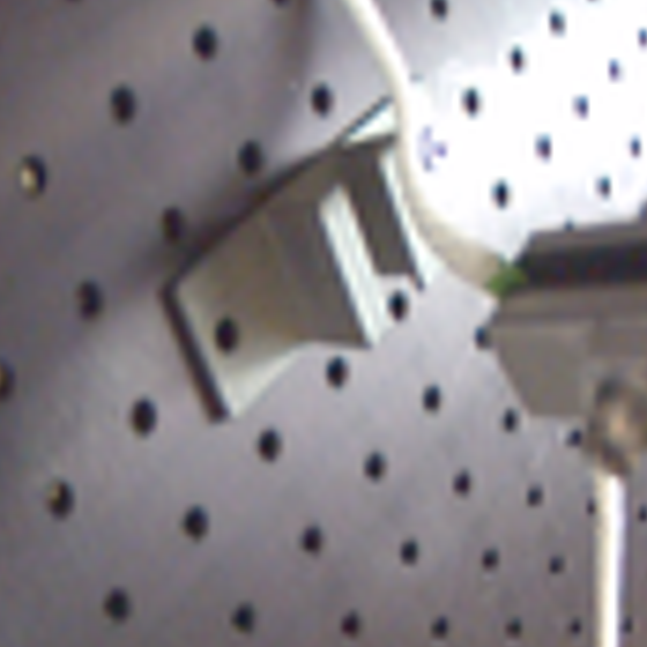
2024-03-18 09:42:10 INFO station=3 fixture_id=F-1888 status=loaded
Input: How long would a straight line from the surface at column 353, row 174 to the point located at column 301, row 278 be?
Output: approx. 2.3 cm
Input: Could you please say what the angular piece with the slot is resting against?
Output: It is against the grey surface with the holes.
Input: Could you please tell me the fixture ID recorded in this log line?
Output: The fixture ID recorded is F-1888.
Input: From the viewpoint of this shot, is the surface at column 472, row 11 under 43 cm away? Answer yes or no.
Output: yes
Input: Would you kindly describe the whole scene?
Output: The photo is a blurry view of a grey surface covered with rows of small dark holes. An angular, metallic-looking piece with a slot rests near the middle, and a pale cable runs down from the top to a grey and dark object at the right edge. Bright light washes out the upper right area.
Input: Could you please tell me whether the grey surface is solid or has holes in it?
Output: The grey surface is perforated with many small round holes.
